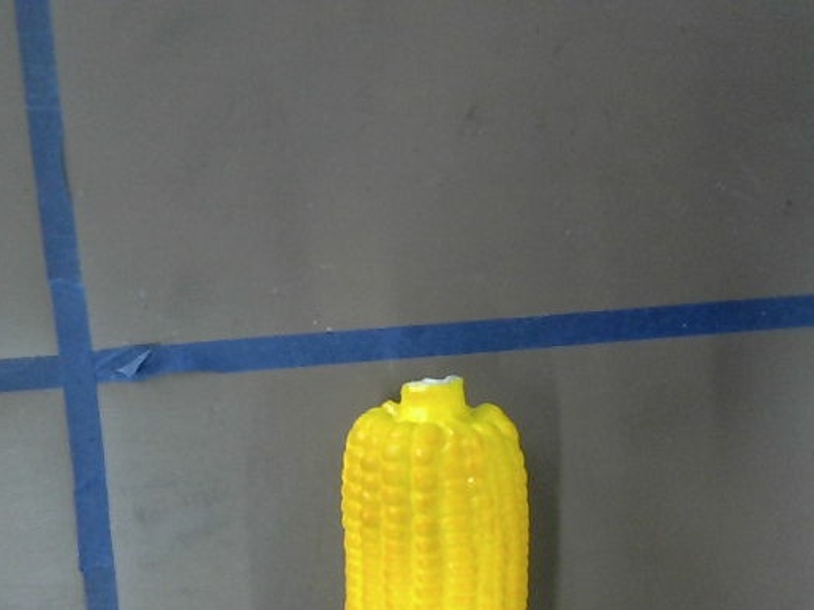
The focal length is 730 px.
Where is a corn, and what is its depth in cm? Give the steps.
Position in the image: (435, 509)
Opposite edges: (345, 568), (527, 568)
Span in the image = 527 − 345 = 182 px
Real span ≈ 4.9 cm
Depth = focal length × real span / span in the image = 730 × 4.9 / 182 = 19.7 cm
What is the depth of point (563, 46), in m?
0.21
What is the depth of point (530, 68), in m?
0.21
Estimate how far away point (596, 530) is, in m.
0.23
